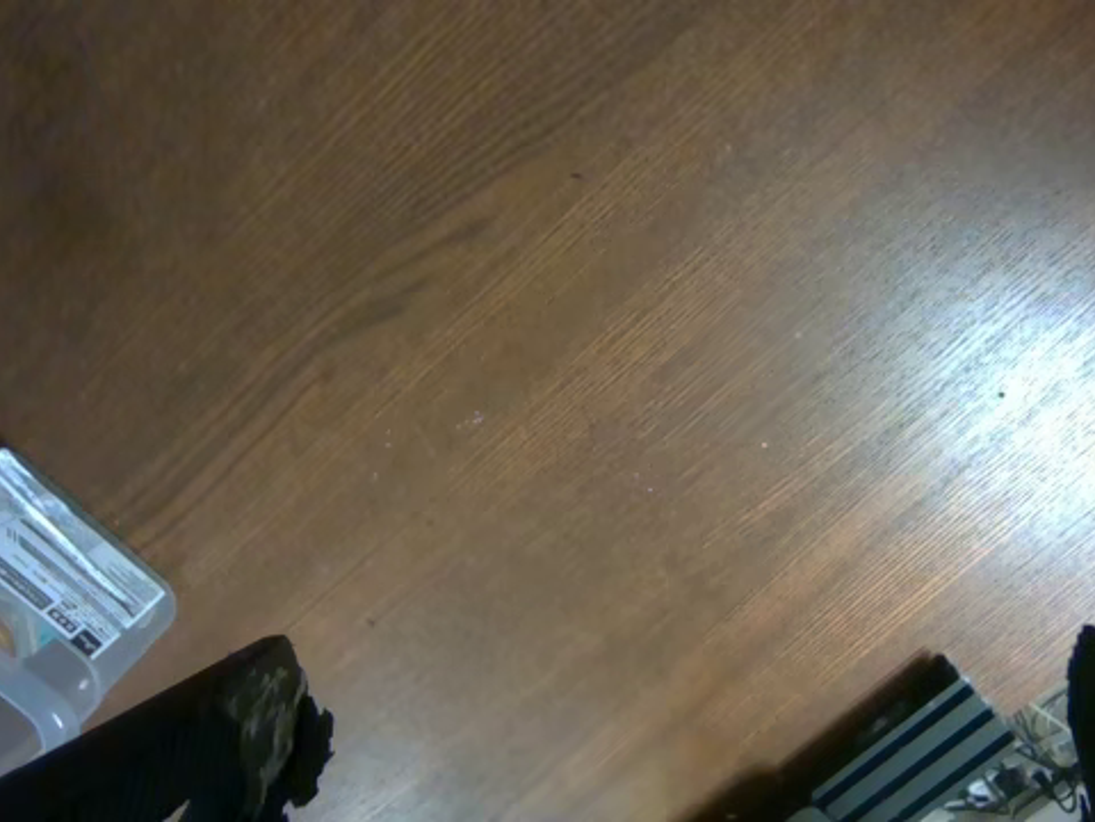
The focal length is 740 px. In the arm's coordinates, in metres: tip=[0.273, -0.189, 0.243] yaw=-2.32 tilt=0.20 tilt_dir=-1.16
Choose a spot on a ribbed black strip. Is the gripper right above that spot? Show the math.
Ribbed black strip: at (865, 768)
Where the gripper would land: (618, 350)
Gap right in the image ≈ 0.129 m
Gap up in the image ≈ -0.225 m
Image right, in the arm's axes = (cos(yaw), sin(yaw)) = (cos(-2.32), sin(-2.32)) = (-0.681, -0.732)
Image up, in the arm's axes = (-sin(yaw), cos(yaw)) = (0.732, -0.681)
Move = gap right × image right + gap up × image up = 0.129 × (-0.681, -0.732) + (-0.225) × (0.732, -0.681) = (-0.253, 0.059) m
Goal = tip + move = (0.273, -0.189) + (-0.253, 0.059) = (0.020, -0.130) m
Length of the move = √((-0.253)² + 0.059²) = 0.260 m
Lined up (within 0.02 m)? 0.260 ≥ 0.02, so no
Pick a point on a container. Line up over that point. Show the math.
Container: at (55, 608)
Where the gripper would land: (618, 350)
Gap right in the image ≈ -0.224 m
Gap up in the image ≈ -0.091 m
Image right, in the arm's axes = (cos(yaw), sin(yaw)) = (cos(-2.32), sin(-2.32)) = (-0.681, -0.732)
Image up, in the arm's axes = (-sin(yaw), cos(yaw)) = (0.732, -0.681)
Move = gap right × image right + gap up × image up = -0.224 × (-0.681, -0.732) + (-0.091) × (0.732, -0.681) = (0.086, 0.226) m
Goal = tip + move = (0.273, -0.189) + (0.086, 0.226) = (0.359, 0.037) m
Length of the move = √(0.086² + 0.226²) = 0.242 m
Lined up to begin with (within 0.02 m)? 0.242 ≥ 0.02, so no
